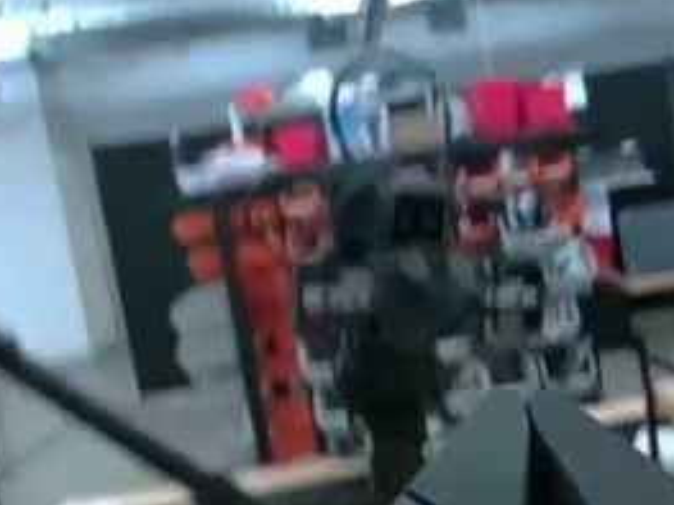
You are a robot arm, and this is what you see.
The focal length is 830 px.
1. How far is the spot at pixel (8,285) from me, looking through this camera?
4.07 m
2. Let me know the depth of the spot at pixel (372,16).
4.05 m
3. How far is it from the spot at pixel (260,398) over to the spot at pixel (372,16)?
2.18 m
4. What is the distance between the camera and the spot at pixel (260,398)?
2.63 m
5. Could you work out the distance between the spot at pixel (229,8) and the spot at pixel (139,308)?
1.47 m
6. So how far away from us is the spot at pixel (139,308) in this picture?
3.74 m
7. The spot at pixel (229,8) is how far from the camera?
4.05 m
